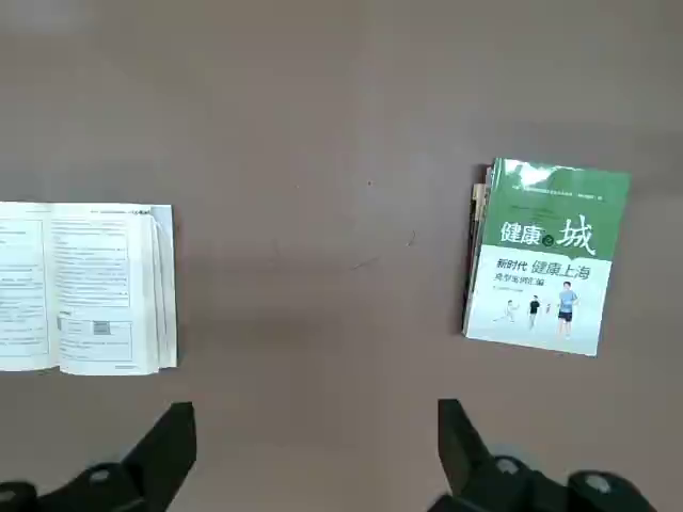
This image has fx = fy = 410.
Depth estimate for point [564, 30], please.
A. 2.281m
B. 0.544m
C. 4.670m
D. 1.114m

B

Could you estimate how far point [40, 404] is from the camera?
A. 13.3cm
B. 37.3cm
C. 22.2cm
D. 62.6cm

D

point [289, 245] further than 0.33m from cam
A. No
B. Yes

B

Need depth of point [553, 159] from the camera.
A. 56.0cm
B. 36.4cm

A

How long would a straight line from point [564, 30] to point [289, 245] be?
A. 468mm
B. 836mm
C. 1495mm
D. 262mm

A

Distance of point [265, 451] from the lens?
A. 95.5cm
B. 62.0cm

B

